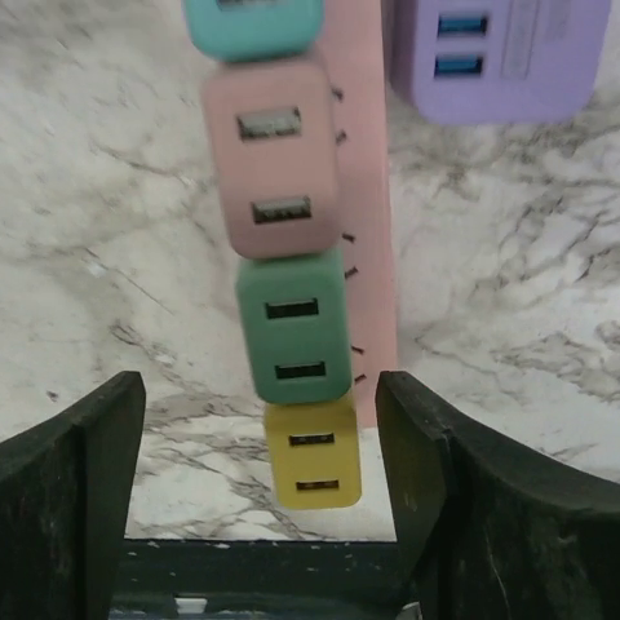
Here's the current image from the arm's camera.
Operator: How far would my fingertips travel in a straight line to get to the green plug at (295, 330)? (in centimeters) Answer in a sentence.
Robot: The green plug at (295, 330) lies roughly 2.3 centimeters from the fingertips.
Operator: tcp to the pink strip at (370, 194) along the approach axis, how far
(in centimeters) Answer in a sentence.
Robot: The along-axis distance from the fingertips to the pink strip at (370, 194) works out to 4.9 centimeters.
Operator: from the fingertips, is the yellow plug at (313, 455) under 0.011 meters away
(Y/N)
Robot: N
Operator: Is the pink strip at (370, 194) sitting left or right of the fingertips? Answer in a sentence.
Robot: The pink strip at (370, 194) is positioned to the gripper's right.
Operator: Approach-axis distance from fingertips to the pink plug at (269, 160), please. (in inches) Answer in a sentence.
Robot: The forward distance from the fingertips along the tool axis to the pink plug at (269, 160) is 0.6 inches.
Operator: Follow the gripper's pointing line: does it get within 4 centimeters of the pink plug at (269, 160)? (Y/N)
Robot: N
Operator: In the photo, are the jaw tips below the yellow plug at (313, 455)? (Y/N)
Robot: N.
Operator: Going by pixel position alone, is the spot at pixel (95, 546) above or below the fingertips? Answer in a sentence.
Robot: The spot at pixel (95, 546) appears below the fingertips in the photo.
